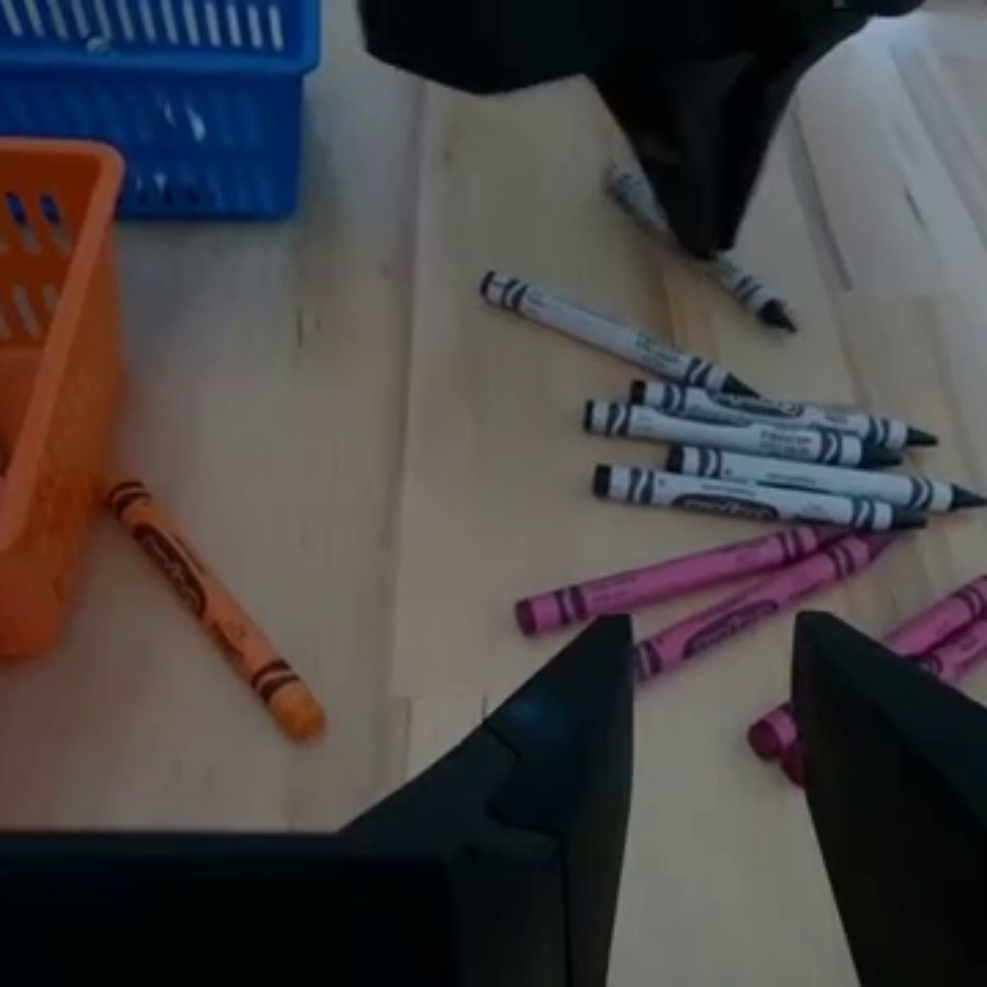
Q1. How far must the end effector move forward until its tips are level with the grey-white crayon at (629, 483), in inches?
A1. Approx. 4.9 inches

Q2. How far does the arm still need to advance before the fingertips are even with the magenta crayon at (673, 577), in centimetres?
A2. Approx. 10.3 centimetres

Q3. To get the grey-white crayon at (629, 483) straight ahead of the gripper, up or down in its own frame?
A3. Down

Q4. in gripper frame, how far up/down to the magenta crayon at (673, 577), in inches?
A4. Down 1.6 inches

